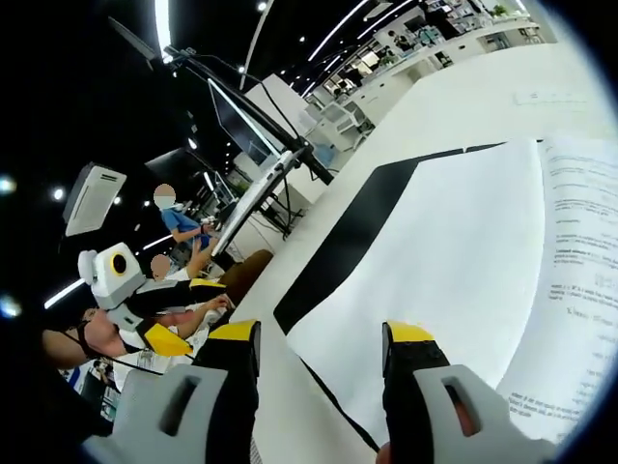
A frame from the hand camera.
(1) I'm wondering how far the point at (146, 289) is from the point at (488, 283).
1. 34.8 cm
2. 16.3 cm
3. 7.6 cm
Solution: 1. 34.8 cm
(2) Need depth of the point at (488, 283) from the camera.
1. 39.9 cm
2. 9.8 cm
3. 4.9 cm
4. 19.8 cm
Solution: 2. 9.8 cm
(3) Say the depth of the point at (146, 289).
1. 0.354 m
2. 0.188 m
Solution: 2. 0.188 m
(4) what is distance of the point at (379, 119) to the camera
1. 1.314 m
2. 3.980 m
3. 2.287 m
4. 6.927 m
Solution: 3. 2.287 m
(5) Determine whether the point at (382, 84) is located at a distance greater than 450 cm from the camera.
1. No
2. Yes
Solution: 1. No
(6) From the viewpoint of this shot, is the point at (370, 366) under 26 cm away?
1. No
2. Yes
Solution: 2. Yes
